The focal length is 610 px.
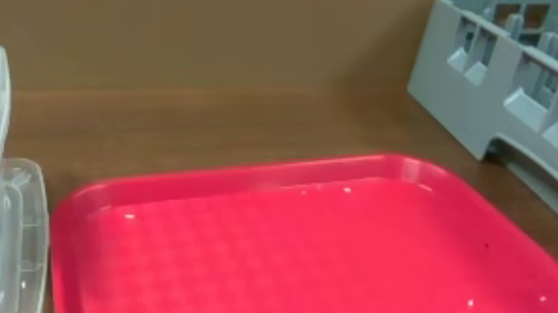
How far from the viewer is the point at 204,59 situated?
23.57 inches

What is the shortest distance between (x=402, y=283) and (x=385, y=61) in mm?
321

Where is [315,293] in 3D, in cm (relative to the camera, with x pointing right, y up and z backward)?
(2.0, -8.1, -36.6)

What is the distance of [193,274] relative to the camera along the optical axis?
14.45 inches

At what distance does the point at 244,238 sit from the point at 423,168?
0.163 meters

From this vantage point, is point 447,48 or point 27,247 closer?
point 27,247

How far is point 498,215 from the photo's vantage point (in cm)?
43.8

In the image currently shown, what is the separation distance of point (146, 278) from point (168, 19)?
0.291 meters

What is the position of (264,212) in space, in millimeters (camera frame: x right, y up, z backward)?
(-11, -39, -434)

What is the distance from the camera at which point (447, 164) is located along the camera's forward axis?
523 mm

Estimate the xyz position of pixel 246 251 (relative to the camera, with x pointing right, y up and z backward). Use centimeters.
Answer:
(-2.2, -6.1, -39.3)

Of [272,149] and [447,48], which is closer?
[272,149]

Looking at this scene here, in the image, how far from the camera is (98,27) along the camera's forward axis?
0.554m

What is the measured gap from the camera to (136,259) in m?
0.372

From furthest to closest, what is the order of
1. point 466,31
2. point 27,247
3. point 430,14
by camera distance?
point 430,14 → point 466,31 → point 27,247

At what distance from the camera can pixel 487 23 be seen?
54.0 cm

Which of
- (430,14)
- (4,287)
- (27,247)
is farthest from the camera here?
(430,14)

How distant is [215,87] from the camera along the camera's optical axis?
0.616 meters

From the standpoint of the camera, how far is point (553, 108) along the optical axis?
1.505 ft

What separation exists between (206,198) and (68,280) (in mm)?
127

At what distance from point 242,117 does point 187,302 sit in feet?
0.820

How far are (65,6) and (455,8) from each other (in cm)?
35.2

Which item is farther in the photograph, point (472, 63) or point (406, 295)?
point (472, 63)
